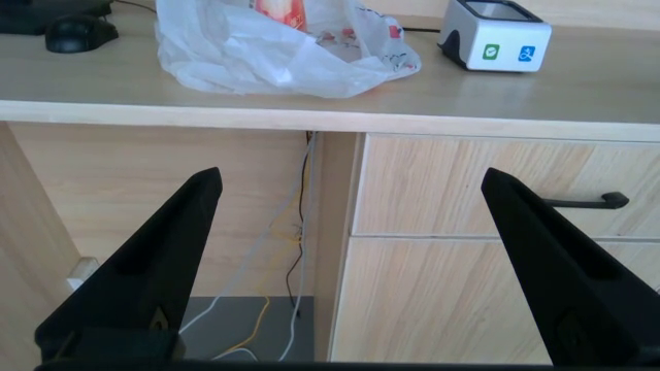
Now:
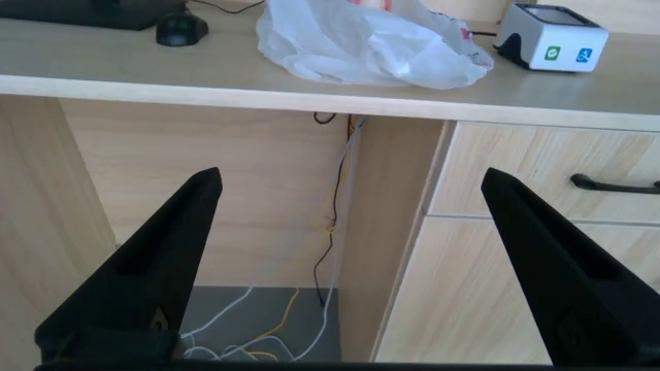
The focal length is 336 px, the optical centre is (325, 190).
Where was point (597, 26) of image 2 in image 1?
[540, 21]
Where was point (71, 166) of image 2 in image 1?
[19, 177]
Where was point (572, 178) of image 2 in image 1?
hidden
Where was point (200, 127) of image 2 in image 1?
[151, 134]
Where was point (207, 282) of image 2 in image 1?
hidden
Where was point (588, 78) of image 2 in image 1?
[535, 79]
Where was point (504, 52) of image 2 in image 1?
[447, 50]
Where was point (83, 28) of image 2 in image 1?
out of view
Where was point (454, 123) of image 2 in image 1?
[364, 135]
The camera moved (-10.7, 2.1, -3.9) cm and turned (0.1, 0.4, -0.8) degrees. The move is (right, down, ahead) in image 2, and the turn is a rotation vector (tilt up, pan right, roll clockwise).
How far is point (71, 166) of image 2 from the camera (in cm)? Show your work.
In image 1: (19, 177)
Lens distortion: small
Without the rotation = (19, 177) rotated by (-0.1, -0.4, 0.8) degrees = (15, 173)
Disparity in x = 15 - 71 = -56 px
Pixels from centre = 15 - 325 = -310 px
Depth = (focal length * move right - pixels from centre * move ahead) / disparity = (336 * (-10.7) - (-310) * (-3.9)) / (-56) = (-3595.2 - 1209) / (-56) = -4804.2 / (-56) = 85.8 cm
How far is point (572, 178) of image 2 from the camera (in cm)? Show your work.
In image 1: hidden, so can't triangulate
Estimated depth ≈ 42.8 cm
